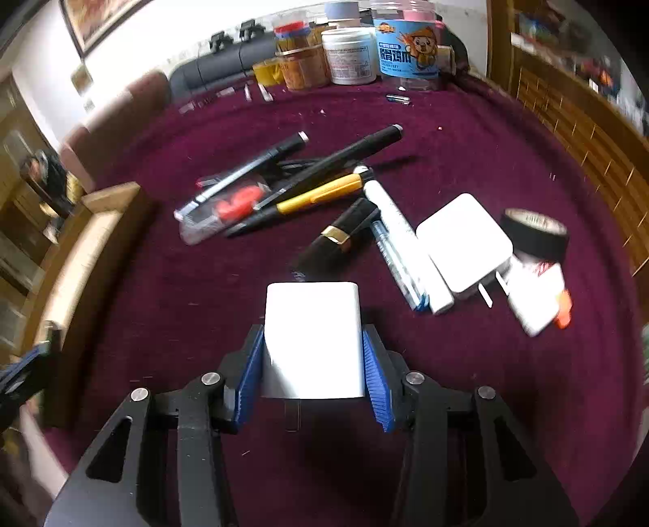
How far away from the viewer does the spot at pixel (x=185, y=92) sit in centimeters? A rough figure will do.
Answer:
It's 117 cm away.
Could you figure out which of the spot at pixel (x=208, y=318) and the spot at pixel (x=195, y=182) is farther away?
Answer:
The spot at pixel (x=195, y=182) is the more distant one.
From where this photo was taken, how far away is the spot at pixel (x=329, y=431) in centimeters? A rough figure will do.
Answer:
11 cm, roughly.
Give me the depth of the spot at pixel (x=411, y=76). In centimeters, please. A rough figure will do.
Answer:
Roughly 27 cm from the viewpoint.
